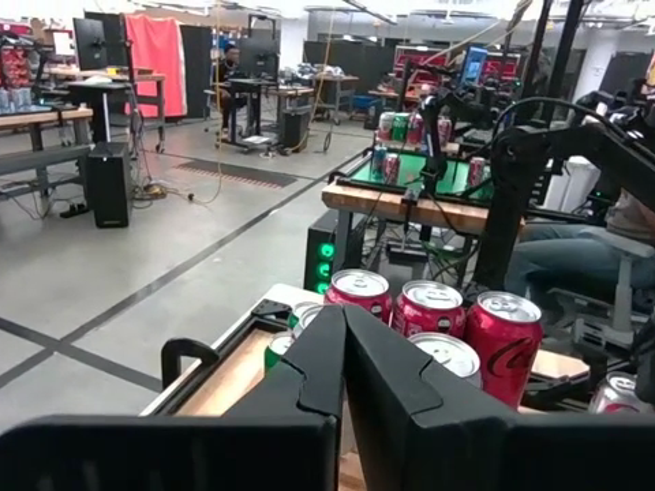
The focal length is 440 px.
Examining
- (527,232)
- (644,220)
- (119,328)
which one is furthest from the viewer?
(119,328)

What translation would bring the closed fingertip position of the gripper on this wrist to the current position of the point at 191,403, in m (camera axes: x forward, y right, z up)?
(0.533, -0.206, -0.214)

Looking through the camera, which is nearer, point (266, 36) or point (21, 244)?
point (21, 244)

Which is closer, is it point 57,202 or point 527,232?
point 527,232

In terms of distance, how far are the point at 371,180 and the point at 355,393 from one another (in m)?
1.91

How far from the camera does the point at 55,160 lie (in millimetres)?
3283

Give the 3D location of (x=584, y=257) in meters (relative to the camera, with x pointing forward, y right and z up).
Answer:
(1.597, 0.904, -0.041)

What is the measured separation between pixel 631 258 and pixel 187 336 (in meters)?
1.88

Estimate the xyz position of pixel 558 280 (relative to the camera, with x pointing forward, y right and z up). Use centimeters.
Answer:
(167.4, 85.3, -12.9)

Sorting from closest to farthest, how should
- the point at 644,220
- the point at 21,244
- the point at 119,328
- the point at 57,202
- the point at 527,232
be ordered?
the point at 644,220
the point at 527,232
the point at 119,328
the point at 21,244
the point at 57,202

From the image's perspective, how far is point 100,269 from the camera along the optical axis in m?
2.74

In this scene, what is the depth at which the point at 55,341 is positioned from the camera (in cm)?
203.4

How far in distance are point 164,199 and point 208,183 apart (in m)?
0.62

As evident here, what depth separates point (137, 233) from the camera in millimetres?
3280

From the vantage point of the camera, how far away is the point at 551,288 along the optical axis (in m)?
1.72

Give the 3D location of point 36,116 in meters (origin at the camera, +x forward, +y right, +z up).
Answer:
(3.052, -2.096, 0.929)

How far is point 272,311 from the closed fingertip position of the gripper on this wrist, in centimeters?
77.4

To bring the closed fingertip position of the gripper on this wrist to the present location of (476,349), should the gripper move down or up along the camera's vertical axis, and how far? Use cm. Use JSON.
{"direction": "down", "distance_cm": 7.4}

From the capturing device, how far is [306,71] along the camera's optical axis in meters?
5.71

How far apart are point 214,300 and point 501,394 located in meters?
2.26

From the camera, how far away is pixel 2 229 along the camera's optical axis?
3114mm

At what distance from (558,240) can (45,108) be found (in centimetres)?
347.1

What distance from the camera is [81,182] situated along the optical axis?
3.56 m

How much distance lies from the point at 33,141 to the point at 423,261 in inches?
122.93

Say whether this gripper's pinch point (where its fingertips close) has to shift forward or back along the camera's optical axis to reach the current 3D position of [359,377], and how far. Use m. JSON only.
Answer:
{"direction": "back", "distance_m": 0.025}

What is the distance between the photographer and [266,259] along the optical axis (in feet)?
10.06

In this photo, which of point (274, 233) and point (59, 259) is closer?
point (59, 259)
